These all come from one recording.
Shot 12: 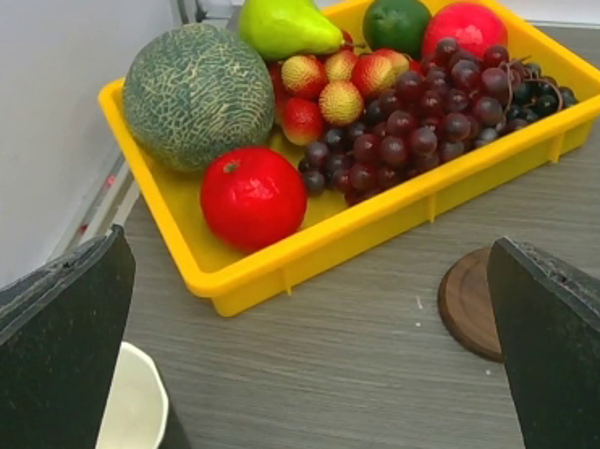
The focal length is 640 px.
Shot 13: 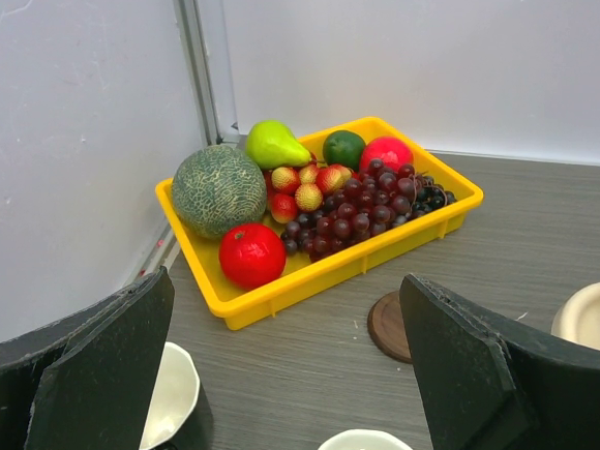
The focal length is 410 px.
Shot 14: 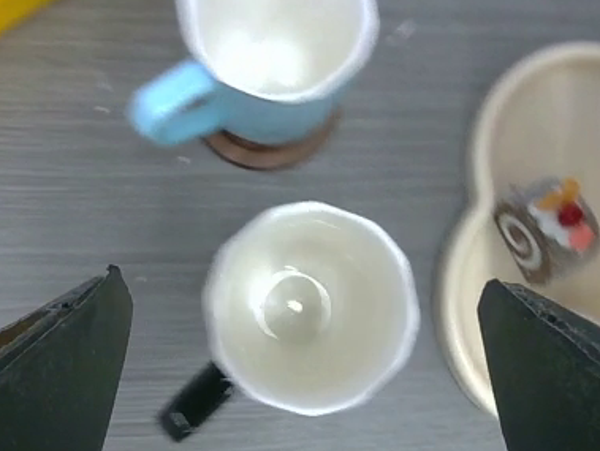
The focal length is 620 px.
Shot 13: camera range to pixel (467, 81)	64.1 centimeters.
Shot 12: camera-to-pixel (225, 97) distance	46.4 centimeters.
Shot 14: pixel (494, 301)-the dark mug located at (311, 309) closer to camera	Pixel (494, 301).
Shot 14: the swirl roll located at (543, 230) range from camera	32.9 centimeters.
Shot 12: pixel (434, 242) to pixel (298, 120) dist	14.5 centimeters.
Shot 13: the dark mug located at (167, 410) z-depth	33.0 centimeters.
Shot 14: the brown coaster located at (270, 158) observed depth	36.6 centimeters.
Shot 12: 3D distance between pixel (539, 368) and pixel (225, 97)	38.0 centimeters.
